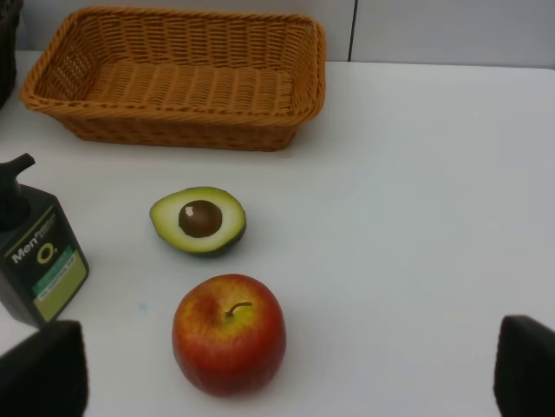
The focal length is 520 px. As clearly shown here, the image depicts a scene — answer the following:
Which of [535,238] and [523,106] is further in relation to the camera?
[523,106]

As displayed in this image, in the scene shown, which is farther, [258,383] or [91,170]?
[91,170]

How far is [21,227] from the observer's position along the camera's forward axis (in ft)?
1.165

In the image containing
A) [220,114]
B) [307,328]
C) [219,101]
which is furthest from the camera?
[219,101]

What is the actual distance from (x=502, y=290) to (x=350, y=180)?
0.570 feet

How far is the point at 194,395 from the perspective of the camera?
14.92 inches

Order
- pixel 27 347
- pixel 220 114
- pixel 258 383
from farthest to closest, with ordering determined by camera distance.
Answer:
pixel 220 114 > pixel 258 383 > pixel 27 347

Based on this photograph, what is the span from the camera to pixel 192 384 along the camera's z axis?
38.5 centimetres

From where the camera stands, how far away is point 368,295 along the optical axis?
0.435m

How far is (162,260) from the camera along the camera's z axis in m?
0.461

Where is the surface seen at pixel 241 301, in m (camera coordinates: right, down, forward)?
(-0.024, 0.061, 0.356)

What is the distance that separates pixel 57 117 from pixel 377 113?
1.119ft

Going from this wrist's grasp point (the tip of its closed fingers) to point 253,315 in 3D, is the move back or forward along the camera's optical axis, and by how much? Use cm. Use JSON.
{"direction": "forward", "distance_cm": 22.6}

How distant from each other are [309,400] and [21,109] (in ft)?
1.532

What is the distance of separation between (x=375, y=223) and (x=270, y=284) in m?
0.120

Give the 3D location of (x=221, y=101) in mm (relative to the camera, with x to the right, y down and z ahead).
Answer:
(-63, -126, 595)

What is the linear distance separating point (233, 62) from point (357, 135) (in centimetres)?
18.1

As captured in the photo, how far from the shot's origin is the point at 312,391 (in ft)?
1.248

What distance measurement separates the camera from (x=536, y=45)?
637mm

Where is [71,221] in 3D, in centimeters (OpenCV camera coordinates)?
(-19.2, 0.8, 49.2)

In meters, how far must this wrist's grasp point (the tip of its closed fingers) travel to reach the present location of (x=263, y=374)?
0.239

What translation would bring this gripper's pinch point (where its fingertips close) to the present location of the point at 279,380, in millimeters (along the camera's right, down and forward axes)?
(-2, 93, 267)

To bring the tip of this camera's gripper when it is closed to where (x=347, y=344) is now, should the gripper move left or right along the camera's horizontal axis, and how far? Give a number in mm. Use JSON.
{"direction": "right", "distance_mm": 50}

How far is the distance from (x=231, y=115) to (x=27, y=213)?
0.201m

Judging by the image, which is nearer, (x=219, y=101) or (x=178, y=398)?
(x=178, y=398)

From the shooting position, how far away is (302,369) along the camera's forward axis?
15.43 inches

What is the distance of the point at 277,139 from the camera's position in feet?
1.731
